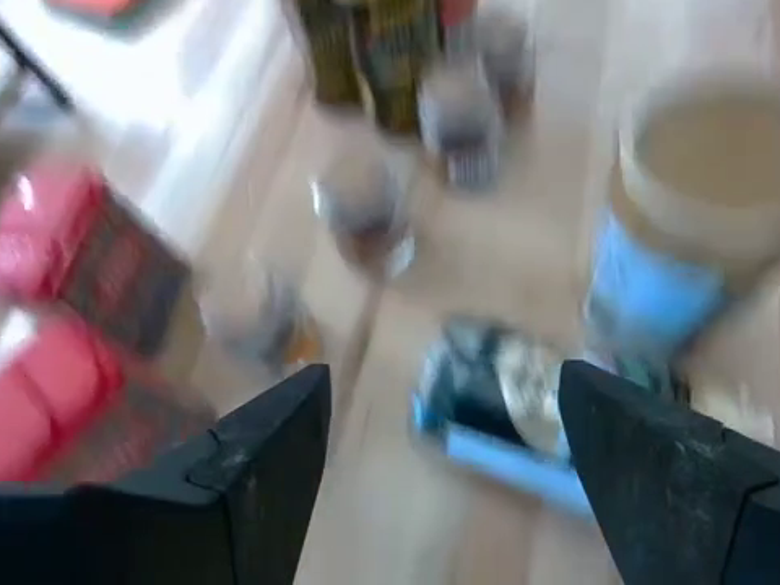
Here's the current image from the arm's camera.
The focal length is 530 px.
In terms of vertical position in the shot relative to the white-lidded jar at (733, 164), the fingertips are further down.
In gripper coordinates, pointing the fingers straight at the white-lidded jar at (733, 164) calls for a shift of 8.3 centimeters right and 4.1 centimeters up.
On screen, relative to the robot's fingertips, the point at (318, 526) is lower.
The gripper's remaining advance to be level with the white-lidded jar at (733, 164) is 4.9 centimeters.
